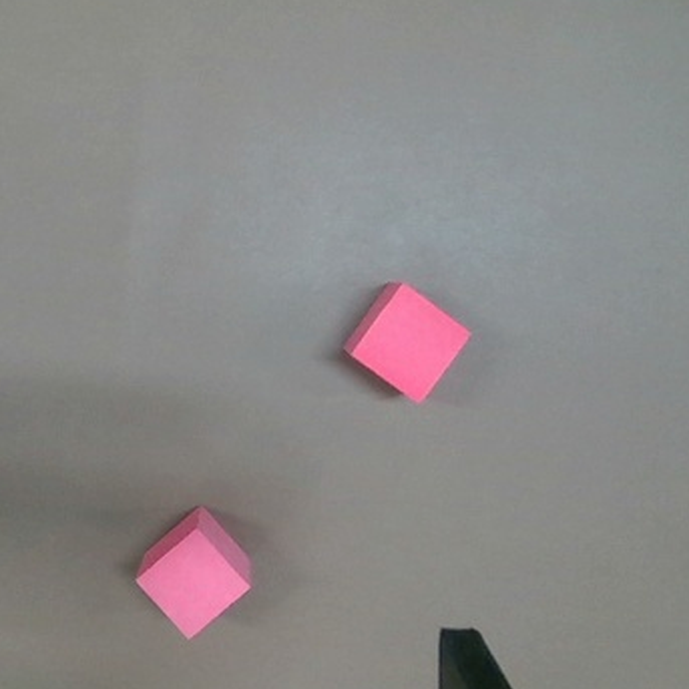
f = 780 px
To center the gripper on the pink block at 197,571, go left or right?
Left.
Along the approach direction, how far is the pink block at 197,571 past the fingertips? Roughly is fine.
Roughly 37 cm.
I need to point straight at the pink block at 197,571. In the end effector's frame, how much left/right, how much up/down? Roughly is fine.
Left 3 cm, then down 13 cm.
